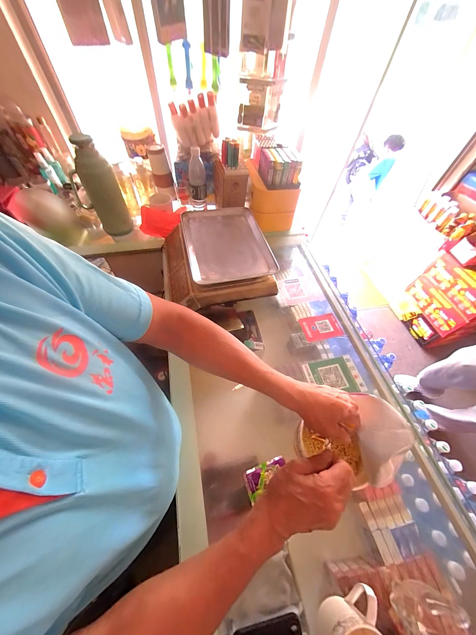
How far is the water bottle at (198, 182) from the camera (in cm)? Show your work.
Edges: (194, 146), (199, 210)
True size ≈ 24.2 cm
Apparent size = √((199 - 194)² + (210 - 146)²) = 64 px
Focal length ≈ 220 px
Depth = focal length × true size / apparent size = 220 × 24.2 / 64 = 83.2 cm
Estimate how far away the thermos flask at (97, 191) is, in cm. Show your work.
Edges: (75, 133), (125, 235)
True size ≈ 37.1 cm
Apparent size = √((125 - 75)² + (235 - 133)²) = 114 px
Depth = focal length × true size / apparent size = 220 × 37.1 / 114 = 71.6 cm
